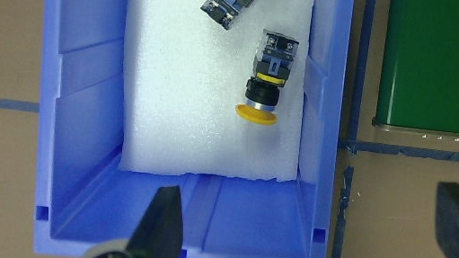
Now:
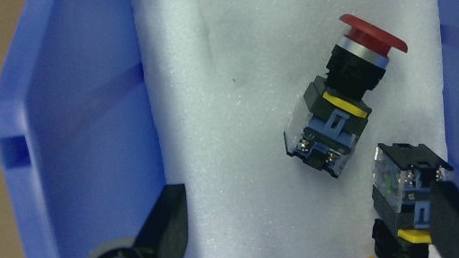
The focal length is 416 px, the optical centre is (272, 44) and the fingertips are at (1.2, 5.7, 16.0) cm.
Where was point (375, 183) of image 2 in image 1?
[256, 54]
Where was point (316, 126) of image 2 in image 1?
out of view
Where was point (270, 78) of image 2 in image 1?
out of view
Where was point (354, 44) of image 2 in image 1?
out of view
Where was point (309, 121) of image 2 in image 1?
out of view
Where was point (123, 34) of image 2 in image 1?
out of view
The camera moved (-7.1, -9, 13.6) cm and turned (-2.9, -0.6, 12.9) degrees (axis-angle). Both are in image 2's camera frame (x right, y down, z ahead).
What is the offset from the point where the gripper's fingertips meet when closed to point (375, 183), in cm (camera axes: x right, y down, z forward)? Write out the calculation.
In image 1: (256, 54)
Lens distortion: small
With the camera's turn undone = (256, 54) rotated by (2.9, 0.6, -12.9) degrees = (261, 36)
Shift in y = 36 - 183 = -147 px
Pixels from centre = 36 - 44 = -8 px
Depth = (focal length × move down - pixels from centre × move ahead) / shift = (416 × (-9) - (-8) × 13.6) / (-147) = (-3744 - (-108.8)) / (-147) = -3635.2 / (-147) = 24.7 cm
Right of the camera = (x - centre x) × depth / focal length = (375 - 272) × 24.7 / 416 = 6.1 cm
Down from the camera = (y - centre y) × depth / focal length = (183 - 44) × 24.7 / 416 = 8.3 cm
From the fingertips = (right, down, depth) - fingertips = (6.1, 8.3, 24.7) - (1.2, 5.7, 16.0) = (4.9, 2.6, 8.7) cm
Between the fingers? no
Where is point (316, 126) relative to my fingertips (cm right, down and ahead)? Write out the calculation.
In image 1: out of view, so can't triangulate
Depth by eye ≈ 21.0 cm
Right of the camera = (x - centre x) × depth / focal length = (316 - 272) × 21.0 / 416 = 2.2 cm
Down from the camera = (y - centre y) × depth / focal length = (126 - 44) × 21.0 / 416 = 4.1 cm
From the fingertips = (right, down, depth) - fingertips = (2.2, 4.1, 21.0) - (1.2, 5.7, 16.0) = (1.0, -1.6, 5.0) cm
Between the fingers? no
